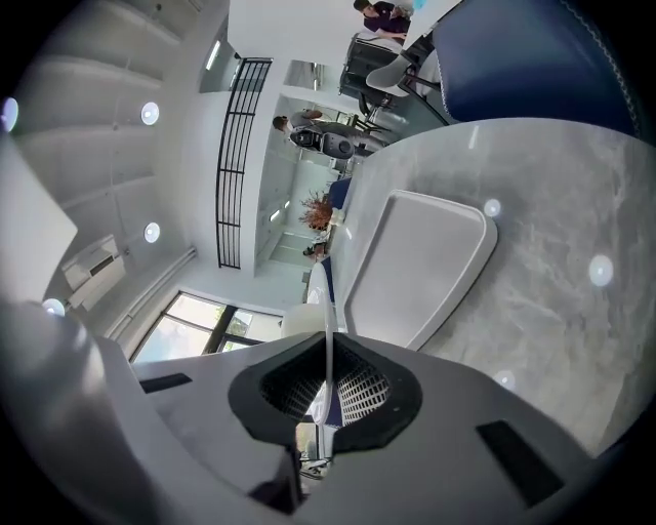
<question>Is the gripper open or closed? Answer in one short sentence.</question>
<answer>The gripper looks closed or nearly closed.</answer>
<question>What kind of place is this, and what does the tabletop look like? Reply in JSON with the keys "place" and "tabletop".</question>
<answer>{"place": "indoor room with white walls", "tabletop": "grey with a marbled pattern"}</answer>
<question>How far from the tray @ column 414, row 268 is the spot at column 252, row 208 in m? Round it.</question>
<answer>approx. 4.5 m</answer>
<question>how far past the tray @ column 414, row 268 is the spot at column 245, row 265, depth-wise
(in m) Round it.</question>
<answer>approx. 4.5 m</answer>
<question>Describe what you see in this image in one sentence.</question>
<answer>A sideways fisheye view from a gripper shows a pale tray on a grey marbled table, with a dark blue chair beside it and people in the bright room behind.</answer>
<question>At what distance from the camera does the spot at column 384, row 253 appear in m? Round it.</question>
<answer>approx. 0.3 m</answer>
